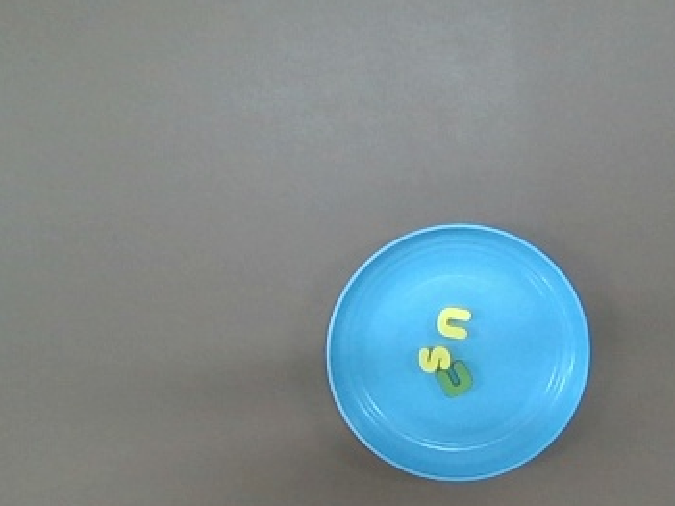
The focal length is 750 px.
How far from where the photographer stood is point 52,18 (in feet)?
1.90

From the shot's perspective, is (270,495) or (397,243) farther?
(270,495)

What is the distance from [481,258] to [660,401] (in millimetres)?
183

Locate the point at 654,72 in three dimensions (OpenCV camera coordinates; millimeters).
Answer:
(233, -133, 542)

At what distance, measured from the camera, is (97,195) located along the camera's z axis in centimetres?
58.7

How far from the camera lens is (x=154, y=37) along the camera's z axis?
57.4cm

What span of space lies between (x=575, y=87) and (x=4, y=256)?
0.45 metres

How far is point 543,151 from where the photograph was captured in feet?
1.82

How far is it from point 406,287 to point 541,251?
0.348 feet

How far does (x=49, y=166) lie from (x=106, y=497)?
0.866 ft

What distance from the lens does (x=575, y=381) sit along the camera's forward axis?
54.3cm

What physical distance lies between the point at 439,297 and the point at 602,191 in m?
0.15

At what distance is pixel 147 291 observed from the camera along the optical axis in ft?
1.93

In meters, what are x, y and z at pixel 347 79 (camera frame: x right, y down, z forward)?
(0.008, -0.126, 0.563)

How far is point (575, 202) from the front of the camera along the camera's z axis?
0.55 metres

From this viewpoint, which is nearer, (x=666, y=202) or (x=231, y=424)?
(x=666, y=202)

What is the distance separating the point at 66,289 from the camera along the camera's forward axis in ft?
1.95

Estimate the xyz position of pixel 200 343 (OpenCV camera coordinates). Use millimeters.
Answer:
(-105, 71, 588)

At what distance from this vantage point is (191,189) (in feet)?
1.90

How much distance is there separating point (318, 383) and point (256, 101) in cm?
21.9
